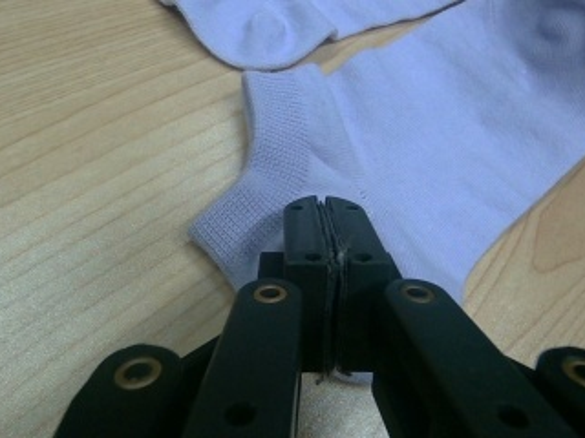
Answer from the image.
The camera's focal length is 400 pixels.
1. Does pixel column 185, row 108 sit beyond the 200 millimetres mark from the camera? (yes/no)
No.
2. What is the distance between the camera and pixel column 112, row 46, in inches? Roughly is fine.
That's 5 inches.
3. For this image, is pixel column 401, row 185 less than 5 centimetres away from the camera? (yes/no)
No.
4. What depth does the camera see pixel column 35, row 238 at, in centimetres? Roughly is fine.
It's about 10 centimetres away.
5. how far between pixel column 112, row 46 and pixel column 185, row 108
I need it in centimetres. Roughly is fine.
approx 4 centimetres
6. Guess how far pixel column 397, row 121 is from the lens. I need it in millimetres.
It's about 142 millimetres away.
